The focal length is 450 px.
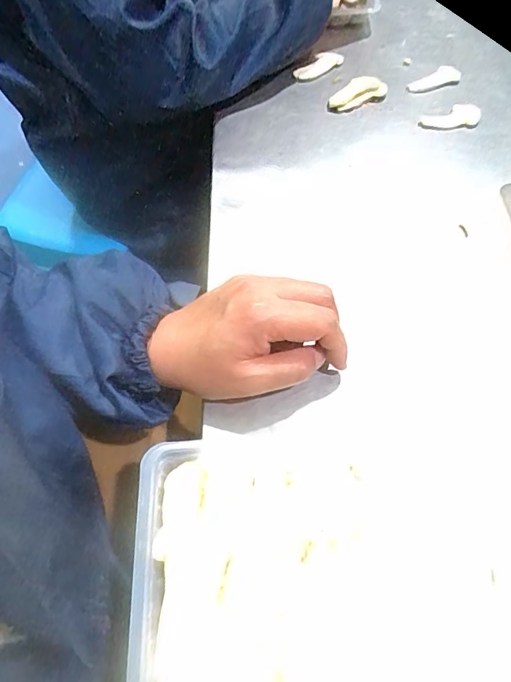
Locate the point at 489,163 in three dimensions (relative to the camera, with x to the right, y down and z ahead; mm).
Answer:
(235, -179, 451)

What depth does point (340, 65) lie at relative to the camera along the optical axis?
56.2 centimetres

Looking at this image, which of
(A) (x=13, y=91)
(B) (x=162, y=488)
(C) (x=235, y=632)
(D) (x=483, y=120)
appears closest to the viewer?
(C) (x=235, y=632)

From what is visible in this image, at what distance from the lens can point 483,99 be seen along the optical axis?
519mm

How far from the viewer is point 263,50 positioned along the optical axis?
0.52 metres

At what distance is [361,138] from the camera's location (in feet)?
1.58

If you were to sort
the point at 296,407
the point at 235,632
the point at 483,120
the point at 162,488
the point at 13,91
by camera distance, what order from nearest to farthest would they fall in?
the point at 235,632
the point at 162,488
the point at 296,407
the point at 483,120
the point at 13,91

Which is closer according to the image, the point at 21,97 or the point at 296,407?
the point at 296,407

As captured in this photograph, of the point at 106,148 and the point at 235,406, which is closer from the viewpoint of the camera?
the point at 235,406

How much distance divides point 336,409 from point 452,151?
1.028ft

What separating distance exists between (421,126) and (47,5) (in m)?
0.39

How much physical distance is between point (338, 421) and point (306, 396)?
0.03m

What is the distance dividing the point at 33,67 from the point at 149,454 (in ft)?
1.53

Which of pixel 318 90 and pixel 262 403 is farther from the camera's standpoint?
pixel 318 90

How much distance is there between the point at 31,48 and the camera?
0.48 meters

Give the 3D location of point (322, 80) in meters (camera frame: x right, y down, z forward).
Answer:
(0.081, -0.315, 0.541)

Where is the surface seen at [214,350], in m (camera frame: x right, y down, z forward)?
(-0.026, 0.006, 0.281)

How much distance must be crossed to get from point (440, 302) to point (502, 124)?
246 millimetres

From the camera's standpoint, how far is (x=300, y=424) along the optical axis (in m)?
0.30

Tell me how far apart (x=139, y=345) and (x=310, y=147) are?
0.29 m

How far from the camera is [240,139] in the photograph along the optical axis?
1.572 ft

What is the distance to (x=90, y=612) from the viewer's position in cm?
24.5

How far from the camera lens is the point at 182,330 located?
301 mm
